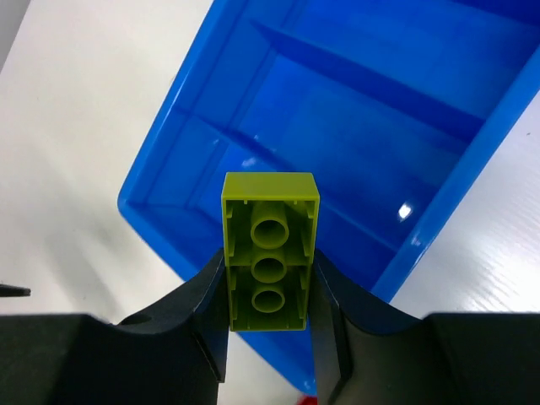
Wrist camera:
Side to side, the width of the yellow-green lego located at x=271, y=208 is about 1.2 inches.
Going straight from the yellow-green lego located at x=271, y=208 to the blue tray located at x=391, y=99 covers 6.6 inches.
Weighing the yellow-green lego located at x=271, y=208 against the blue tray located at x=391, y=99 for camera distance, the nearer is the yellow-green lego.
